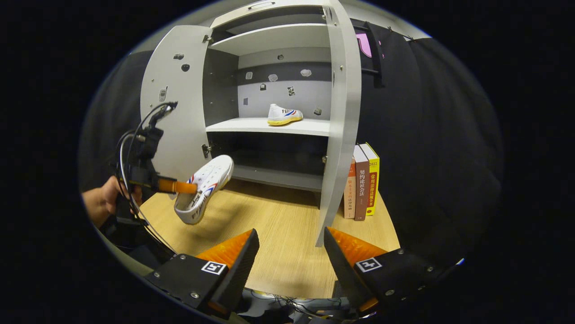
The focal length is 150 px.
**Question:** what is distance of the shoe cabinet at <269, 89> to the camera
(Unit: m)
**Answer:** Depth: 0.610 metres.

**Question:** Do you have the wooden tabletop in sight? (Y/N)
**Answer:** Y

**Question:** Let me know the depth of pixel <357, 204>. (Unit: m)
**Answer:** Somewhere near 0.444 metres.

